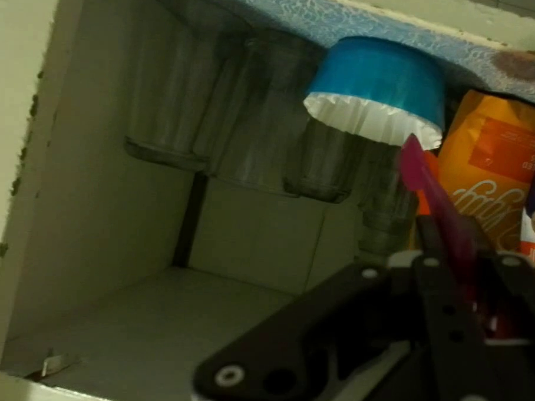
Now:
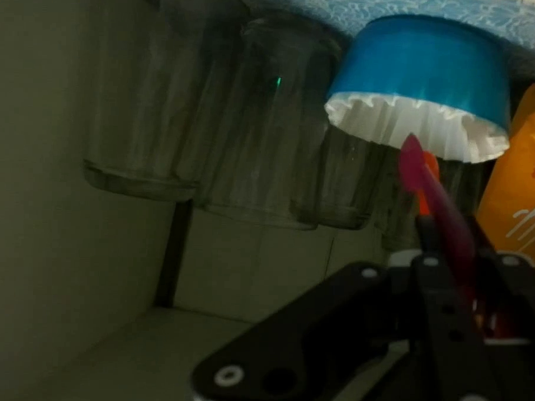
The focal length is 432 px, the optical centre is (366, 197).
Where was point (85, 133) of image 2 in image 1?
[127, 116]
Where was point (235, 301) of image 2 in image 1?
[239, 264]
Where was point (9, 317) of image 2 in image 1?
[68, 249]
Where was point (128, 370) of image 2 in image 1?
[150, 305]
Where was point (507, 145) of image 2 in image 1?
[442, 138]
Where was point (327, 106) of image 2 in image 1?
[305, 102]
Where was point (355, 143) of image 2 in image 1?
[333, 133]
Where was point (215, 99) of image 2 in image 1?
[225, 94]
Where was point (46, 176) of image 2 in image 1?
[99, 146]
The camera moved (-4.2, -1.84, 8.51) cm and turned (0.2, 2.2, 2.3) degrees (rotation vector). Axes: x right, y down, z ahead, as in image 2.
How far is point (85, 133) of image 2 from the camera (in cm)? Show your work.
Same point in image 1: (127, 116)
Lens distortion: small
Without the rotation = (127, 116) rotated by (-0.2, -2.2, -2.3) degrees = (102, 126)
Shift in x = 102 - 85 = 17 px
Pixels from centre = 102 - 366 = -264 px
Depth = (focal length × move right - pixels from centre × move ahead) / shift = (432 × (-4.2) - (-264) × 8.51) / 17 = (-1814.4 - (-2246.64)) / 17 = 432.24 / 17 = 25.4 cm
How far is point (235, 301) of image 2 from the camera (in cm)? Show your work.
Same point in image 1: (239, 264)
Lens distortion: small
Without the rotation = (239, 264) rotated by (-0.2, -2.2, -2.3) degrees = (224, 272)
Shift in y = 272 - 301 = -29 px
Pixels from centre = 272 - 197 = 75 px
Depth = (focal length × move down - pixels from centre × move ahead) / shift = (432 × (-1.84) - 75 × 8.51) / (-29) = (-794.88 - 638.25) / (-29) = -1433.13 / (-29) = 49.4 cm
